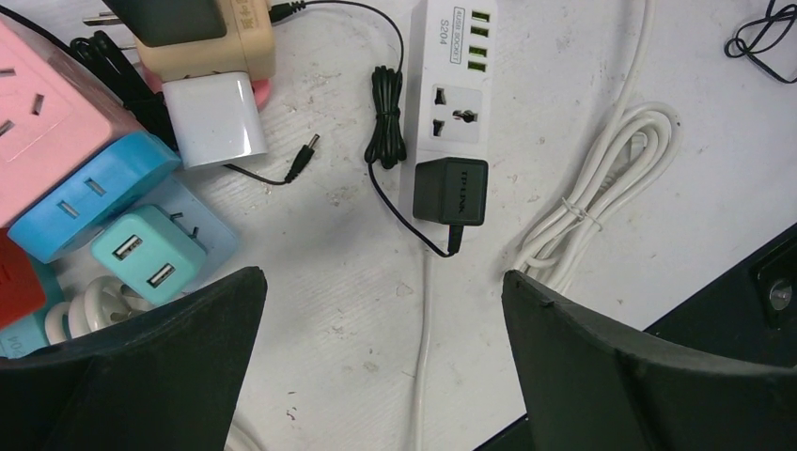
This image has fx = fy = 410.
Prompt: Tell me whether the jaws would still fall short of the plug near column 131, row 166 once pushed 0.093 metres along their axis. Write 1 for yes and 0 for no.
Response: 0

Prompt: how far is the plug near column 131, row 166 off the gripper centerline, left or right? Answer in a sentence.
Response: Seen from the wrist camera, the plug near column 131, row 166 is offset from the fingertips by 100 millimetres left.

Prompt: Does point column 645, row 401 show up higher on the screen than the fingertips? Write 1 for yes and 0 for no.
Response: 0.

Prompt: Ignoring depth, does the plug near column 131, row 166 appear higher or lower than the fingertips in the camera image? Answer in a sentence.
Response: In the camera image, the plug near column 131, row 166 appears higher than the fingertips.

